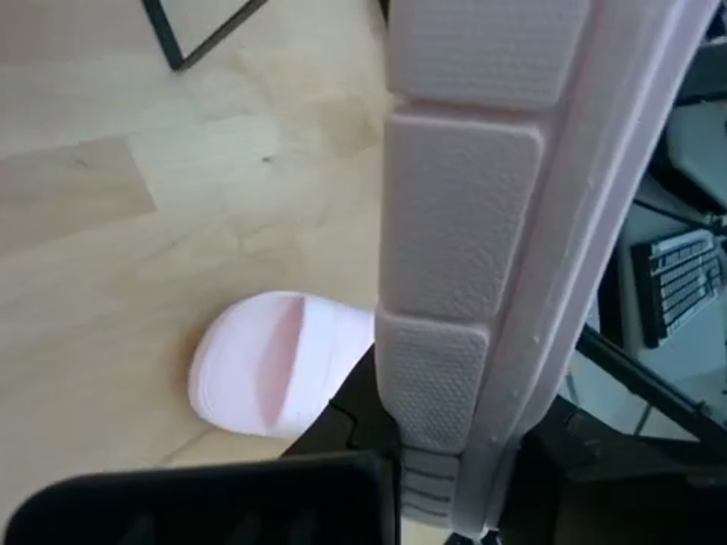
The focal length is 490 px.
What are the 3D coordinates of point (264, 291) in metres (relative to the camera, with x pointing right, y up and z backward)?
(-0.071, -0.014, -0.363)

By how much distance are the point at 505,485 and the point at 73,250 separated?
0.280 metres

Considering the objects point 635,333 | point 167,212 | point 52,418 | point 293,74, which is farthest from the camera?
point 635,333

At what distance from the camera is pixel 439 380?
67 millimetres

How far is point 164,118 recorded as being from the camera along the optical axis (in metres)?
0.326

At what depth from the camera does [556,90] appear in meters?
0.046

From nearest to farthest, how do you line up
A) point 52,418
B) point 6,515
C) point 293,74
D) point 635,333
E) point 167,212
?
1. point 6,515
2. point 52,418
3. point 167,212
4. point 293,74
5. point 635,333

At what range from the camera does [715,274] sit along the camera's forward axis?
0.983 metres

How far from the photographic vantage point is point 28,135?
274 mm

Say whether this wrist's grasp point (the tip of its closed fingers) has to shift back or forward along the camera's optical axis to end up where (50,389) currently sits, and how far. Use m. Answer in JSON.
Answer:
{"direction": "forward", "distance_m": 0.159}

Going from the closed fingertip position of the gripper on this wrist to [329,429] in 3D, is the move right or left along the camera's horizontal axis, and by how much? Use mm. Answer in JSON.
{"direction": "left", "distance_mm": 22}

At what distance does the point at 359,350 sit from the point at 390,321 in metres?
0.280

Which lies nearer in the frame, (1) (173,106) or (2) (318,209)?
(1) (173,106)

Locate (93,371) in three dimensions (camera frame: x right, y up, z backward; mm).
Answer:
(-150, -55, -282)

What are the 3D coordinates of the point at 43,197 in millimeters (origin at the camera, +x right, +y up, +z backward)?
(-173, 40, -276)

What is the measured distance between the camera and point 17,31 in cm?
27.6

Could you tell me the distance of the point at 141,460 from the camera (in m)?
0.294

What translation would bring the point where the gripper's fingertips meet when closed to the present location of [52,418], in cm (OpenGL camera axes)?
(-18.1, -5.7, -15.8)

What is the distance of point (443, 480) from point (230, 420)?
0.259 metres

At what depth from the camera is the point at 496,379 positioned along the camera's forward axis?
64 millimetres

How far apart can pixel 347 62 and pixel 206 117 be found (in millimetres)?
162

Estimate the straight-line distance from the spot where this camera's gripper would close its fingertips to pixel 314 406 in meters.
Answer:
0.226

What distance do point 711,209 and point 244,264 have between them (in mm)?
1020

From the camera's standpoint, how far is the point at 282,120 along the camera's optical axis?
1.283ft

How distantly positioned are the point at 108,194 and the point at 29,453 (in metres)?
0.145

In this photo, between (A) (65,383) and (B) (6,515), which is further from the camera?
(A) (65,383)
